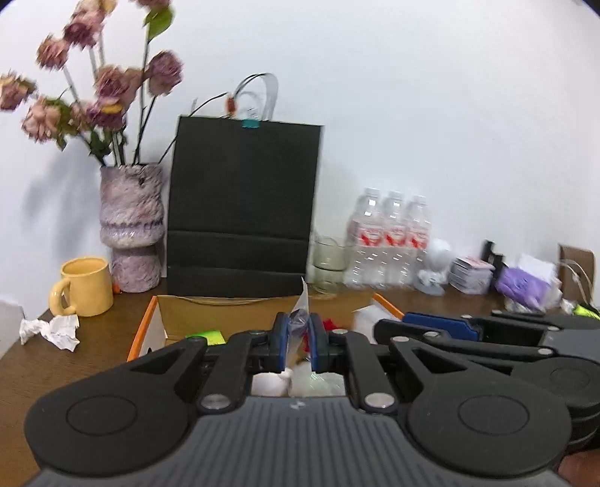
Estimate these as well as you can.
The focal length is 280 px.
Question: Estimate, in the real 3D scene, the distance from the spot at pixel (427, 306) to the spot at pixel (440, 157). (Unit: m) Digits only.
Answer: 0.364

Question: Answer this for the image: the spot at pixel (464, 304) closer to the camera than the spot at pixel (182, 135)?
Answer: no

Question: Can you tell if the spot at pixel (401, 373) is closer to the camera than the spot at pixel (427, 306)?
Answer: yes

